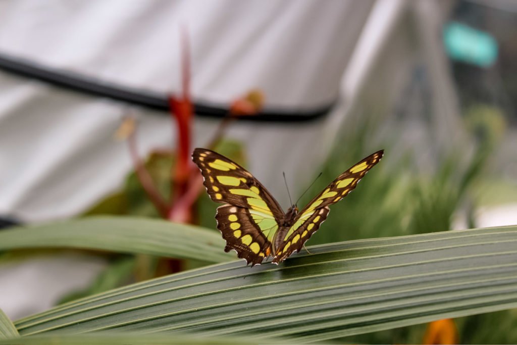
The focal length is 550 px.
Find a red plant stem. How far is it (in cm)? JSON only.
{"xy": [184, 124], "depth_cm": 36.7}
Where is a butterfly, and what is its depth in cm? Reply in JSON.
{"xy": [263, 211], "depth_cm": 25.1}
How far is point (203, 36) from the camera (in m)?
0.46
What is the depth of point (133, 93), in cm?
44.1
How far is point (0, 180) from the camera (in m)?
0.42
